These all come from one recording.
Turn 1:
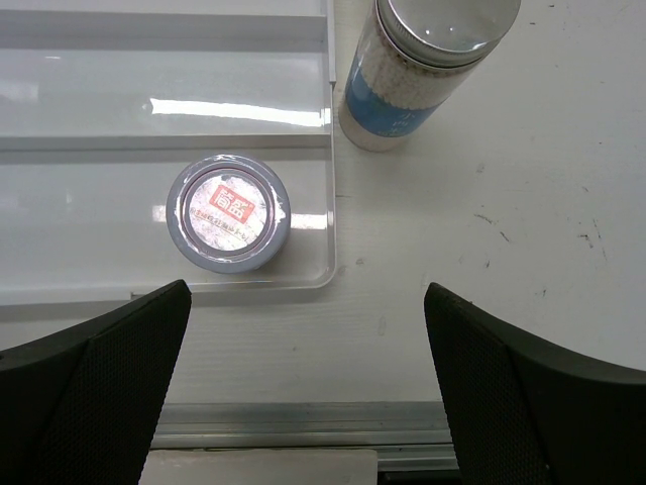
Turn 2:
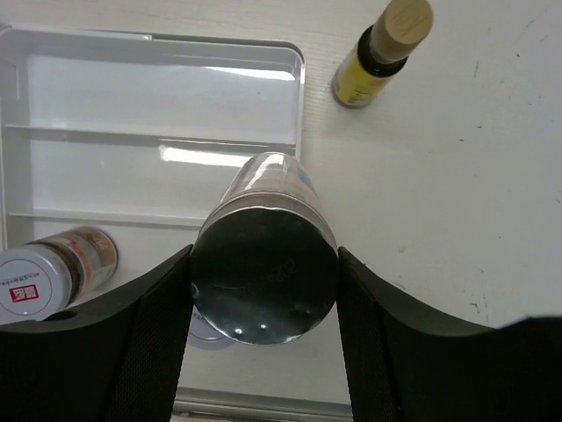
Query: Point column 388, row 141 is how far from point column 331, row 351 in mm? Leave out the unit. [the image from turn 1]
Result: 158
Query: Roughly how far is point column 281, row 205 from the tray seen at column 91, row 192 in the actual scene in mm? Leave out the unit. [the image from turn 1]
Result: 168
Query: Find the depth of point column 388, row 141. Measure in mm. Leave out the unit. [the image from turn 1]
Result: 274
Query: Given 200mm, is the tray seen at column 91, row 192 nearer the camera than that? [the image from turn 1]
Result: Nope.
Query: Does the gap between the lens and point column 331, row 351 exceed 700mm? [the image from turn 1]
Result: Nope.
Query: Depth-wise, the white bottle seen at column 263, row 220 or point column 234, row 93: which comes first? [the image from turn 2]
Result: white bottle seen at column 263, row 220
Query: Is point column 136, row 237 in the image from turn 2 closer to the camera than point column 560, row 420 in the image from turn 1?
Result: Nope.
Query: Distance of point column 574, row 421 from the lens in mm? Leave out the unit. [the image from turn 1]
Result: 61
